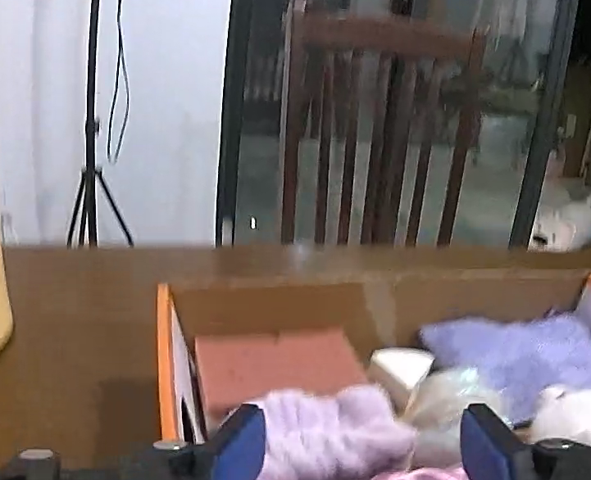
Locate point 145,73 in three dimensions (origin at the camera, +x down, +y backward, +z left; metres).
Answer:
(-0.492, -1.736, 0.450)

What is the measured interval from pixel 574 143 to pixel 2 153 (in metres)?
2.244

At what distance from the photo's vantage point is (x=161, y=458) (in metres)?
0.095

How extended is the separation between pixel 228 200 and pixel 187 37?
55.8 centimetres

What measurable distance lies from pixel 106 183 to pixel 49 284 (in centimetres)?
140.6

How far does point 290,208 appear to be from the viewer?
124.9 cm

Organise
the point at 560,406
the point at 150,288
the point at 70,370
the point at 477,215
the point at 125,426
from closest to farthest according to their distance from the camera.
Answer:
the point at 560,406
the point at 125,426
the point at 70,370
the point at 150,288
the point at 477,215

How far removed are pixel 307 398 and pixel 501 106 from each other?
202.7cm

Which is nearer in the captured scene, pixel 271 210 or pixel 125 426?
pixel 125 426

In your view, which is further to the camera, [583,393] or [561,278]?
[561,278]

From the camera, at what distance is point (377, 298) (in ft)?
1.340

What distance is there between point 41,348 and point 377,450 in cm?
25.6

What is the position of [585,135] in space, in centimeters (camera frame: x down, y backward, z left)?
(-48.1, -249.3, -128.3)

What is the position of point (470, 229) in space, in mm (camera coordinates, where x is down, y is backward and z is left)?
(-42, -2297, -670)

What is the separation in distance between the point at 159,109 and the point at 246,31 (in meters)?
0.362

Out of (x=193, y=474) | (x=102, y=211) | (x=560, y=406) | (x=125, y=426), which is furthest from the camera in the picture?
(x=102, y=211)

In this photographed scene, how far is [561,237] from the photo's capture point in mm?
2438

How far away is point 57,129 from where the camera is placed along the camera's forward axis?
1744 mm

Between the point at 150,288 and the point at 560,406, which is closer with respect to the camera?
the point at 560,406

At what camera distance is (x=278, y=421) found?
0.993ft

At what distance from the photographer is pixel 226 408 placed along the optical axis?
32.8cm

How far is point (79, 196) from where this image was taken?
1.714 meters

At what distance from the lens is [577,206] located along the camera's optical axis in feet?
8.372
